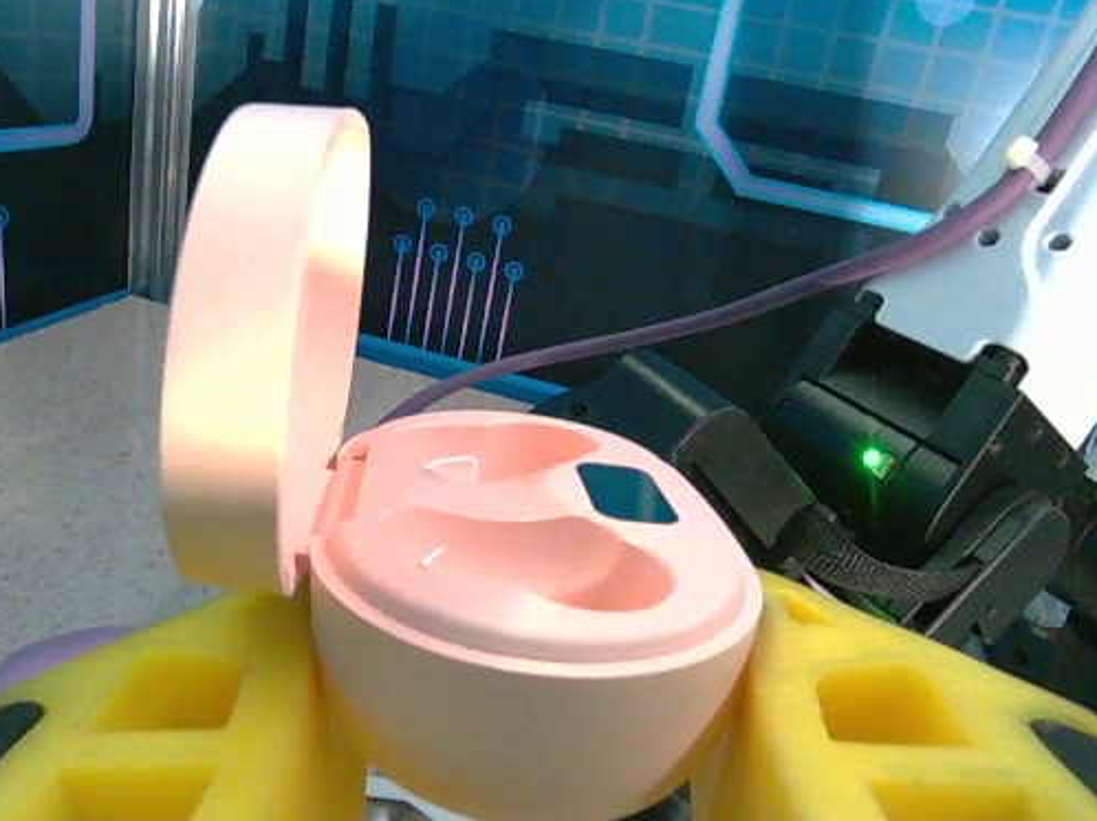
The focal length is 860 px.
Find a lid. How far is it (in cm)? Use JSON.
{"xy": [267, 289], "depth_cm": 6.1}
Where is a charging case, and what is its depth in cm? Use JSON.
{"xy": [531, 652], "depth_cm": 5.8}
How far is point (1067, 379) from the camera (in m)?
0.23
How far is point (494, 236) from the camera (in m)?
0.78
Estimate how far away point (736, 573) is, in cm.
7.0
